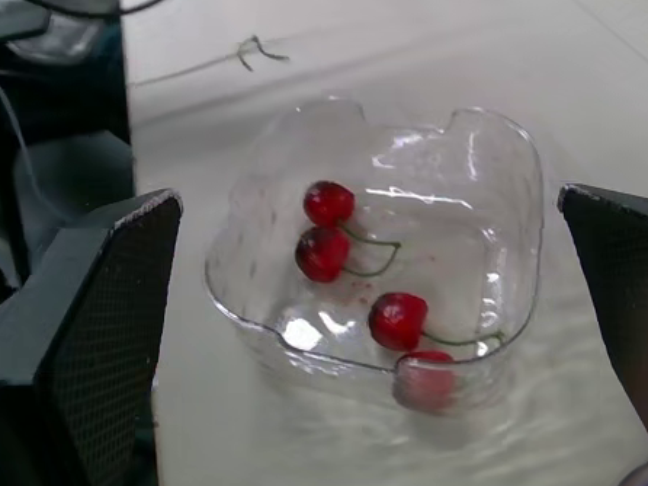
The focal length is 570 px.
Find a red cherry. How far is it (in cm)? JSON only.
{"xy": [323, 249], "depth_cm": 33.0}
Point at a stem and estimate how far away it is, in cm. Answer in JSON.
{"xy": [481, 339], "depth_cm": 30.1}
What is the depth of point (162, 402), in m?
0.31
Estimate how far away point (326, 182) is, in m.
0.36
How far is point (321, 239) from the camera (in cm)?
33.4
